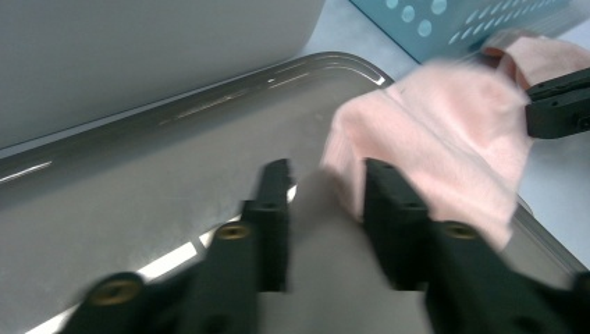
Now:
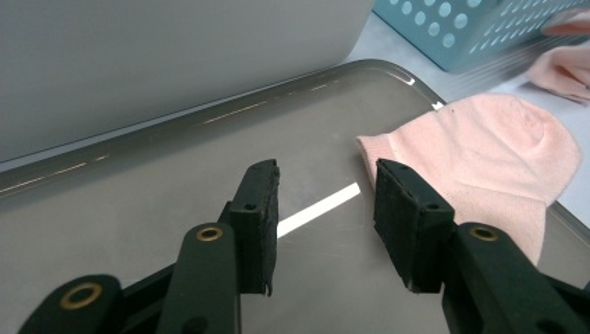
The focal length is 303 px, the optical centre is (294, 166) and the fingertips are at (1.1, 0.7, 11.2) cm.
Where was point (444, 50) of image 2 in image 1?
[419, 40]
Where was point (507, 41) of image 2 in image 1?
[490, 28]
